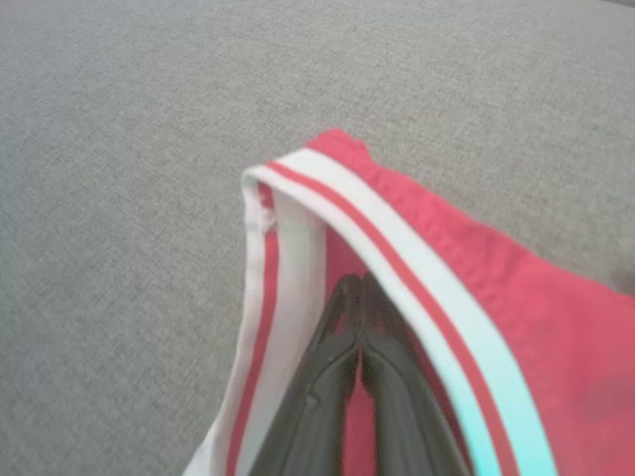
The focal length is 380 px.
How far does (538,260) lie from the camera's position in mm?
114

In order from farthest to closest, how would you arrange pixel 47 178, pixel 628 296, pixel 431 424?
1. pixel 47 178
2. pixel 628 296
3. pixel 431 424

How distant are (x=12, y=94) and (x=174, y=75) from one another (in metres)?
0.110

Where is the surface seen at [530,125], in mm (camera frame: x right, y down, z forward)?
(91, -48, 157)

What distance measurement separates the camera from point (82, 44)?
27.5 cm

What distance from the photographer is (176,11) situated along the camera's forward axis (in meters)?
0.283

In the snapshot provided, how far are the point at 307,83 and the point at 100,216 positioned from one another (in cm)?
11.5

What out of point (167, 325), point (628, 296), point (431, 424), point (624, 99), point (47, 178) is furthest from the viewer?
point (47, 178)

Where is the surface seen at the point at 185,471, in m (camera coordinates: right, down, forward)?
(-0.038, 0.068, 0.111)

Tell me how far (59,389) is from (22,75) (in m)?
0.227

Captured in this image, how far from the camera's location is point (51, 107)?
232 millimetres

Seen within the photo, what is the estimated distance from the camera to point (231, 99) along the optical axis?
20.3 centimetres

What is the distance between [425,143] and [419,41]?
86 millimetres

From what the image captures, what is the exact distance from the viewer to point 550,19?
8.45 inches

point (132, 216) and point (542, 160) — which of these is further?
point (132, 216)

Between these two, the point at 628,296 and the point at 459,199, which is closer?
the point at 628,296

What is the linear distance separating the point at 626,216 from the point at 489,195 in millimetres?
47

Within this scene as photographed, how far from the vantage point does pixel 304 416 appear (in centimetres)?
6.3

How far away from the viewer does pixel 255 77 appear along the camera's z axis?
21.1 cm

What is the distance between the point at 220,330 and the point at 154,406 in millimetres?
30

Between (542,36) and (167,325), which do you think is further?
(542,36)

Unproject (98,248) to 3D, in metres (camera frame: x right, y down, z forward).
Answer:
(-0.088, 0.004, 0.164)

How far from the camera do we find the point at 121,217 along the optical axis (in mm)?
170
